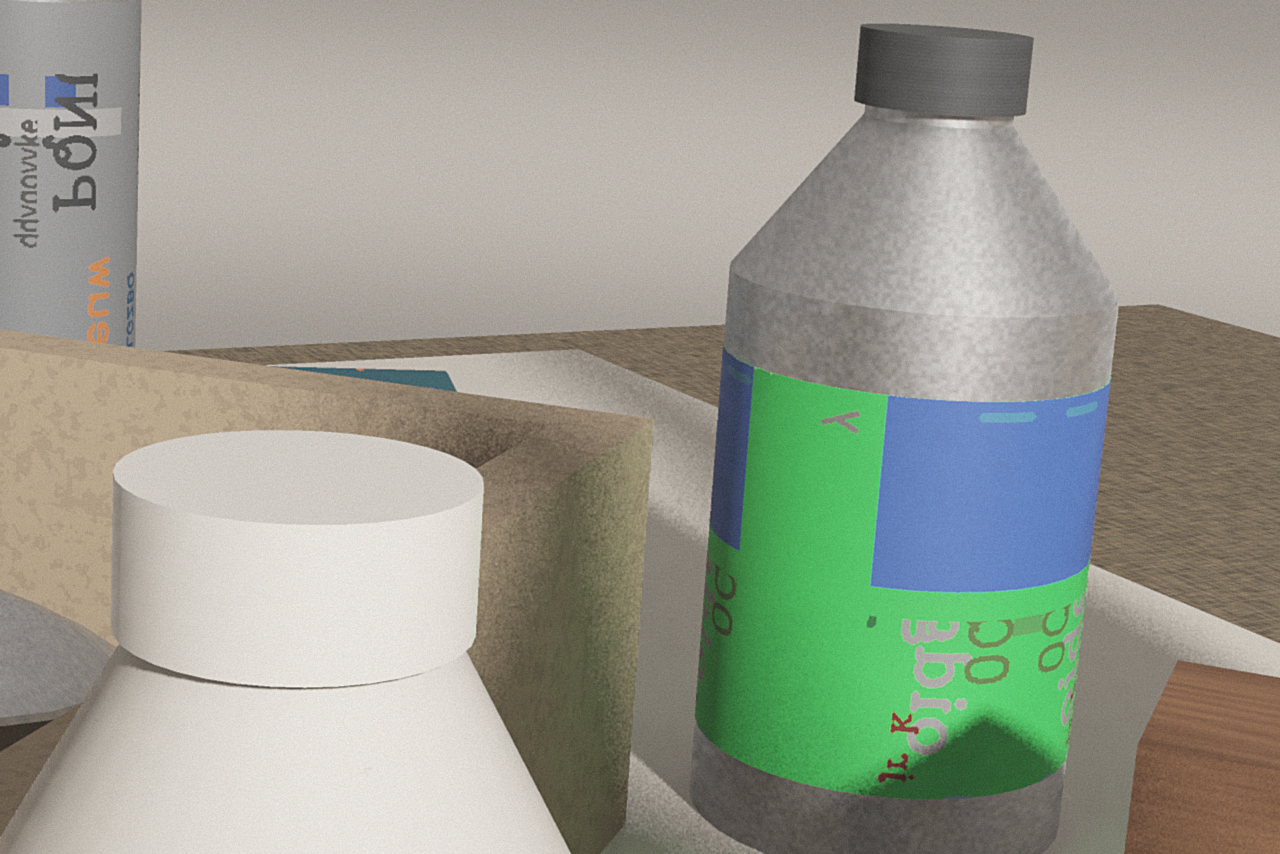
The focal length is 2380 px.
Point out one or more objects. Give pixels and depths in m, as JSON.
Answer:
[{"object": "bottle", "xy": [905, 478], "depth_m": 0.396}]

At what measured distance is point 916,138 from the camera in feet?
1.32

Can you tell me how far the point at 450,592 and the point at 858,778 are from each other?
23.0cm

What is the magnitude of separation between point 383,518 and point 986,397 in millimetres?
224

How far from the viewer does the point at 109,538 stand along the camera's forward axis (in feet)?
1.42

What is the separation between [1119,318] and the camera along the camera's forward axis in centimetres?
617.1

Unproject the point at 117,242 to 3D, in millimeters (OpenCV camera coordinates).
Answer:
(-122, -43, 557)

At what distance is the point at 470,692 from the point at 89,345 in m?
0.26

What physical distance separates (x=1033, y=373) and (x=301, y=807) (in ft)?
0.77

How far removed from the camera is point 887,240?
396 millimetres

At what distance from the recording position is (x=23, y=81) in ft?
1.75

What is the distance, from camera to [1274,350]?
5.88 m

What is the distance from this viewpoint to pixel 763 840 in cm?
41.9

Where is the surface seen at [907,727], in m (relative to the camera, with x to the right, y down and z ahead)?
(0.046, 0.051, 0.406)

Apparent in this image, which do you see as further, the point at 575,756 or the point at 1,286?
the point at 1,286

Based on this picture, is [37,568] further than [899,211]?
Yes

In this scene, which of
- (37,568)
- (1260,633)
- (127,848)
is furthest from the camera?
(1260,633)

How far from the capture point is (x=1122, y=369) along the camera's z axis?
216.89 inches
